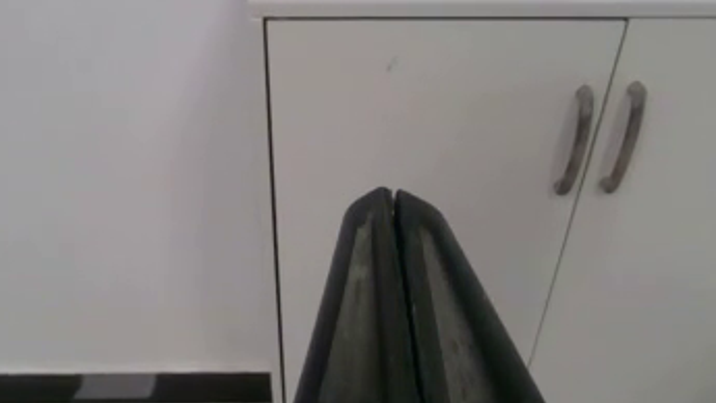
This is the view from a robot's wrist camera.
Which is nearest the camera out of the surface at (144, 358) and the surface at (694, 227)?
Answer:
surface at (694, 227)
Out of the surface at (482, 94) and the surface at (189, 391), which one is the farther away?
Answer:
surface at (189, 391)
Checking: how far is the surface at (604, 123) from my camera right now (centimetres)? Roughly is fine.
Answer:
49
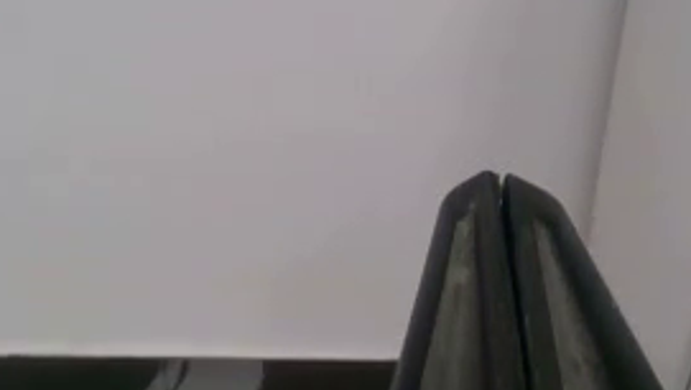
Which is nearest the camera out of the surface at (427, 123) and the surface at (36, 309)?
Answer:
surface at (427, 123)
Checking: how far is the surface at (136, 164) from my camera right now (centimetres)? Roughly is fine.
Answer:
77
